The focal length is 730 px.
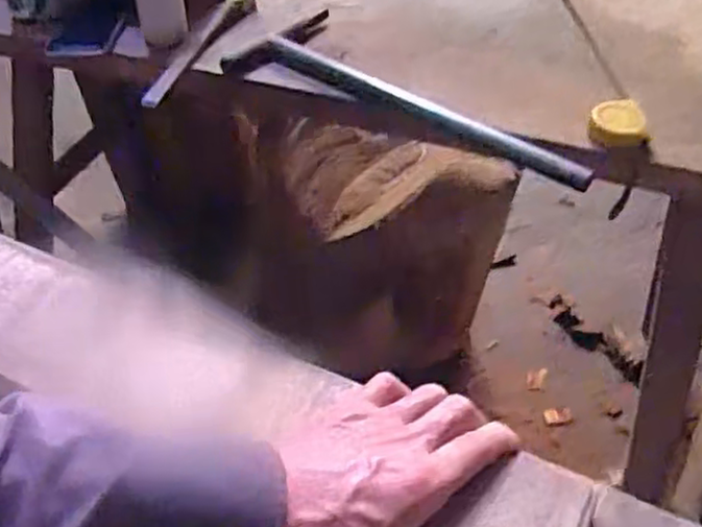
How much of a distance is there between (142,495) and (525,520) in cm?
20.7

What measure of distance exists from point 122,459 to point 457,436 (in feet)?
0.60

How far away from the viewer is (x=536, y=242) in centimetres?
136.2

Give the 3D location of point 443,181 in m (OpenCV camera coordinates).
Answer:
(0.114, -0.101, 0.906)

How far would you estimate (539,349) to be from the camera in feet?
3.85

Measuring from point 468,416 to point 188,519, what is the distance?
17.1 cm

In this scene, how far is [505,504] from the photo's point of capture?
0.41 meters

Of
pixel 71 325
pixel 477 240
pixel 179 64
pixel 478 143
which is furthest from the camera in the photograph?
pixel 477 240

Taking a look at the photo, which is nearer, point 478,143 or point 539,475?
point 539,475

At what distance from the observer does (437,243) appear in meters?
0.96

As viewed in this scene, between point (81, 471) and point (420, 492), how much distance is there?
6.53 inches

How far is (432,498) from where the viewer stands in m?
0.38

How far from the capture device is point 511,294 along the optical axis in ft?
4.13

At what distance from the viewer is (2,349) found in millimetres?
489

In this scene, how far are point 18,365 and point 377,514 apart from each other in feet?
0.89

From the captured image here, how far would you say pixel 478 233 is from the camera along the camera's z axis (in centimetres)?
93.8

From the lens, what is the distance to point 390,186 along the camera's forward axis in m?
0.99

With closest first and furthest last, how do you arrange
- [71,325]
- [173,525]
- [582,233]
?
1. [173,525]
2. [71,325]
3. [582,233]

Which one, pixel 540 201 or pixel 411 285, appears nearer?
pixel 411 285

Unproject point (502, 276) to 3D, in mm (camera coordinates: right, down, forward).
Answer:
(266, 23, 1295)

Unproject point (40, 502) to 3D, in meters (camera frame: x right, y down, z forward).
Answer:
(-0.136, 0.104, 0.315)

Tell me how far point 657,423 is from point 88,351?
83.6 cm

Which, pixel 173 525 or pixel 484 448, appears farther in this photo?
pixel 484 448
